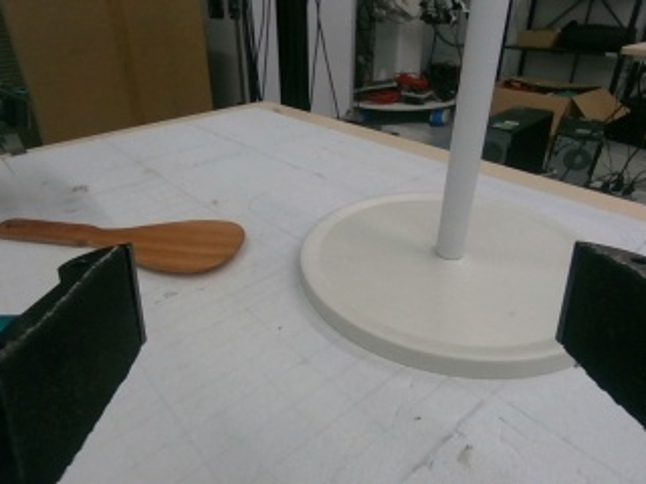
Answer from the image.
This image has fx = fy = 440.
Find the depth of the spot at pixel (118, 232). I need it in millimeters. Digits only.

351

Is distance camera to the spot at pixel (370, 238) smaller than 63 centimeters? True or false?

True

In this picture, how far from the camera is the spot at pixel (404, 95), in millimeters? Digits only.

3390

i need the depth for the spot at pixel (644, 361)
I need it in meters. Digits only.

0.079

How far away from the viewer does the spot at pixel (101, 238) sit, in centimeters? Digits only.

34.2

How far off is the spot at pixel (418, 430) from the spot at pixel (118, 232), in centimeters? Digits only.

27.6

